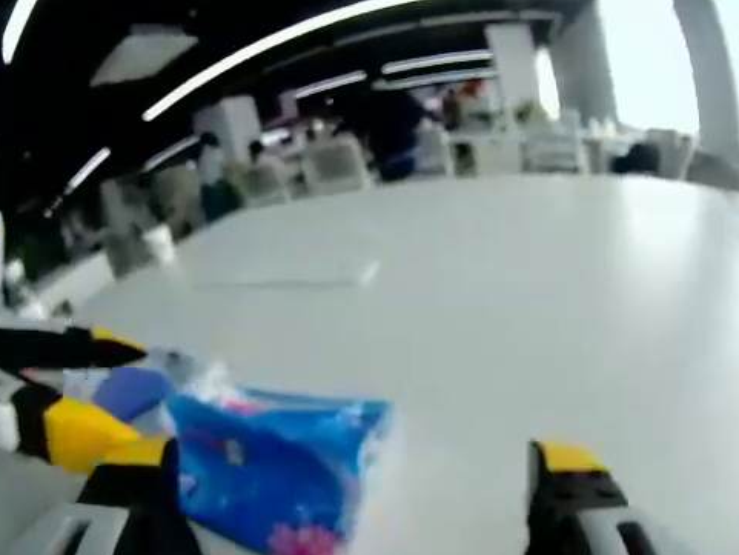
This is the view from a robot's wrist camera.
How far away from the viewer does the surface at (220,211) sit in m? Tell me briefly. Relative to the camera, the surface at (220,211) sits at a depth of 3.3 m.
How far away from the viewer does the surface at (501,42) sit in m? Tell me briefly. Relative to the camera, the surface at (501,42) sits at a depth of 3.8 m.
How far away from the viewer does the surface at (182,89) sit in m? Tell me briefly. Relative to the camera, the surface at (182,89) sits at a depth of 3.3 m.
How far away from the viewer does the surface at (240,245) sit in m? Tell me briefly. Relative to the camera, the surface at (240,245) sits at a depth of 0.7 m.
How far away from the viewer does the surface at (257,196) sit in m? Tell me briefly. Relative to the camera, the surface at (257,196) sits at a depth of 2.8 m.
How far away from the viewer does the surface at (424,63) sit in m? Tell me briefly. Relative to the camera, the surface at (424,63) sits at a depth of 4.3 m.
